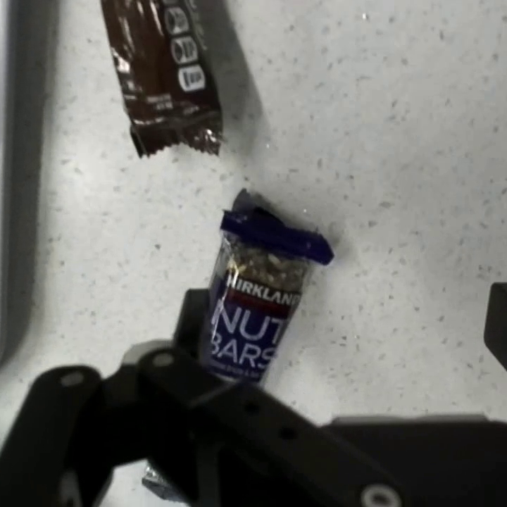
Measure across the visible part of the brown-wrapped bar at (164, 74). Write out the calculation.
Physical size ≈ 3.1 cm
Endpoints: (120, 86), (209, 64)
Size in the image = √((209 - 120)² + (86 - 64)²) = 92 px
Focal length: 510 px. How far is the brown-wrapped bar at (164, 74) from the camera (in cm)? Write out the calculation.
Depth = focal length · physical size / size in the image = 510 · 3.1 / 92 = 17.2 cm
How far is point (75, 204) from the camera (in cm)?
20.4
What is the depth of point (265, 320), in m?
0.205
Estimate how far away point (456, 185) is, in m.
0.205
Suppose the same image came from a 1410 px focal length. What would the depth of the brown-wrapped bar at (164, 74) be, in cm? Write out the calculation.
Depth = focal length · physical size / size in the image = 1410 · 3.1 / 92 = 47.5 cm
